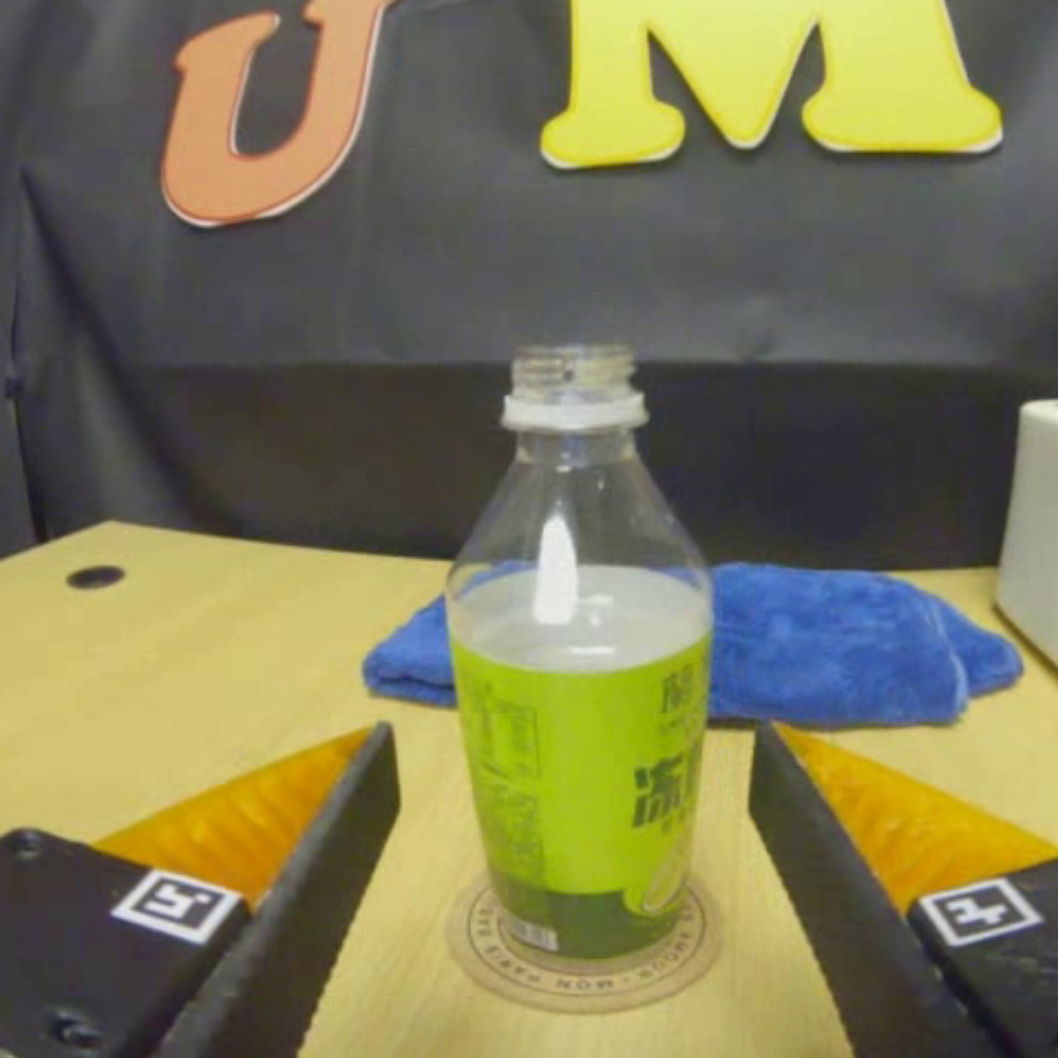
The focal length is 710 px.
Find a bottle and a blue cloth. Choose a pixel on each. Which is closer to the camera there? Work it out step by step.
Bottle: at (584, 593), depth ≈ 13.4 cm
Blue cloth: at (849, 652), depth ≈ 33.4 cm
Compare the depths: 13.4 < 33.4
Answer: bottle
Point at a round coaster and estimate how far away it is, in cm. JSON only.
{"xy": [515, 961], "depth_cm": 16.0}
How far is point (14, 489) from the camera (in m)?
0.72
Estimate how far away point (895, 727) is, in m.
0.30
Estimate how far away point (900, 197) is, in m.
0.44
